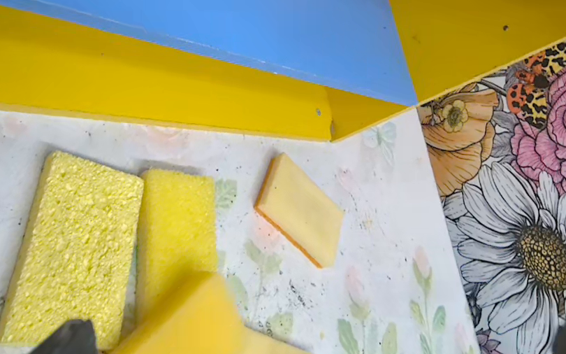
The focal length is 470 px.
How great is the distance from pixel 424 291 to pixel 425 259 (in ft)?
0.16

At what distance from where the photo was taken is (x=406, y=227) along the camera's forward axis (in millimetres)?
751

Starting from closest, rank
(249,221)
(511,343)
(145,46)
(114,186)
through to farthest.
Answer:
(114,186) < (145,46) < (249,221) < (511,343)

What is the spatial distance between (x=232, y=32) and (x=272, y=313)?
0.915 ft

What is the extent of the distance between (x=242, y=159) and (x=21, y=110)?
0.728 ft

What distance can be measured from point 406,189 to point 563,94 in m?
0.34

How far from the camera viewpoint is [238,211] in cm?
51.2

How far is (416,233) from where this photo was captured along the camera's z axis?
76.3cm

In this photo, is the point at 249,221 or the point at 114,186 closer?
the point at 114,186

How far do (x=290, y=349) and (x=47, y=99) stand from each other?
303mm

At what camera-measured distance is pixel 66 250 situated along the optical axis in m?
0.37

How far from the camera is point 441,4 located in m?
0.54

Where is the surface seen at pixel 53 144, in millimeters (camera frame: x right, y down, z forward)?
(-178, -28, 392)

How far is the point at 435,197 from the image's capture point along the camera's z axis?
851 millimetres

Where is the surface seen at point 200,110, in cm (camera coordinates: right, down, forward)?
(-8.4, -6.7, 49.1)

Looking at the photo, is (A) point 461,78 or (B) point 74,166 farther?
(A) point 461,78

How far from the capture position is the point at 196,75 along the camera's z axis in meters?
0.50

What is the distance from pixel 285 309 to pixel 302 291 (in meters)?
0.03

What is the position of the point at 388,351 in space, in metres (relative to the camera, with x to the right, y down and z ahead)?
(0.136, 0.199, 0.635)

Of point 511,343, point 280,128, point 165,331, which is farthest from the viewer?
point 511,343

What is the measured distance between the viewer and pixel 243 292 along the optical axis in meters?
0.49

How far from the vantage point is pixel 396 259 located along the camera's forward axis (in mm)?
705
